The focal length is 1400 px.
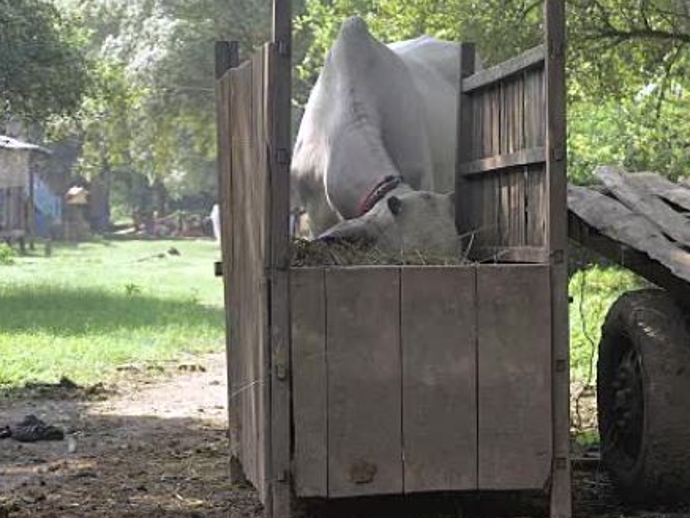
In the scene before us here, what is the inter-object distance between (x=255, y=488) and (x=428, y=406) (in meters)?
1.30

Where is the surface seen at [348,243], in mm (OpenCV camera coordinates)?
(13, -62, 5828)

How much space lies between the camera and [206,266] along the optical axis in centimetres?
2977

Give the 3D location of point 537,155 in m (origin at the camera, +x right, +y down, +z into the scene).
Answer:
(0.75, -0.40, 5.40)

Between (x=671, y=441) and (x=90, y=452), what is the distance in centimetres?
348

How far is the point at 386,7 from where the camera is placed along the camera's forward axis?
16398mm

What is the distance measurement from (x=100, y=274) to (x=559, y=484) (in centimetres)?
1983

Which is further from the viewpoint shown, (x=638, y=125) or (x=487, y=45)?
(x=638, y=125)

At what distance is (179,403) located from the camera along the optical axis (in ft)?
31.3

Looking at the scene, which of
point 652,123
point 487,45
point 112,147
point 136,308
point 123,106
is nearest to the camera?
point 487,45

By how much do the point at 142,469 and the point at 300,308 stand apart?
2.29 m

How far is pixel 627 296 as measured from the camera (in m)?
5.85

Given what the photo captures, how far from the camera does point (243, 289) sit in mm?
5862

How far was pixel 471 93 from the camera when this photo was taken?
22.1 feet

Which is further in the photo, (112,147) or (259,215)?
(112,147)

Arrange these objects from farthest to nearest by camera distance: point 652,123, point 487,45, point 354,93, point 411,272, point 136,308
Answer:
point 652,123 > point 136,308 > point 487,45 > point 354,93 > point 411,272

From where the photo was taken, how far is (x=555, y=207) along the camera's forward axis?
5.14m

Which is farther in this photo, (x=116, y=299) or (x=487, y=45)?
(x=116, y=299)

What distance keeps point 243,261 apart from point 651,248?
167cm

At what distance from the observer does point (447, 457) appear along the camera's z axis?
5.10 metres

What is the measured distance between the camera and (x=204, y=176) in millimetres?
54838

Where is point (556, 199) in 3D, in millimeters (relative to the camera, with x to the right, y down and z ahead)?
(782, -219, 5143)

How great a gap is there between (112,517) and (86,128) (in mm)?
31341
